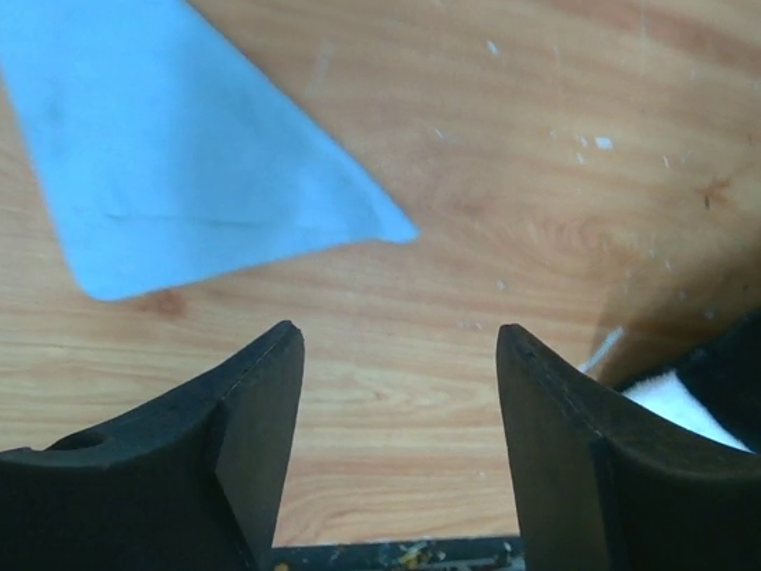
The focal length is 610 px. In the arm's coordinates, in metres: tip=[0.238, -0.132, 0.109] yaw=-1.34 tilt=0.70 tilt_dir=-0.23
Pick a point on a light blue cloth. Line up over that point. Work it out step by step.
Light blue cloth: pixel (200, 182)
Spot straight below the gripper: (316, 243)
Offset right in the image: about -0.042 m
Offset up in the image: about 0.025 m
Image right, in the arm's axes = (cos(yaw), sin(yaw)) = (cos(-1.34), sin(-1.34)) = (0.229, -0.973)
Image up, in the arm's axes = (-sin(yaw), cos(yaw)) = (0.973, 0.229)
Move = offset right * image right + offset up * image up = -0.042 * (0.229, -0.973) + 0.025 * (0.973, 0.229) = (0.015, 0.047) m
Goal = tip + move = (0.238, -0.132) + (0.015, 0.047) = (0.253, -0.085) m
Distance to move = sqrt(0.015^2 + 0.047^2) = 0.049 m
Lined up already (within 0.02 m)? 0.049 >= 0.02, so no
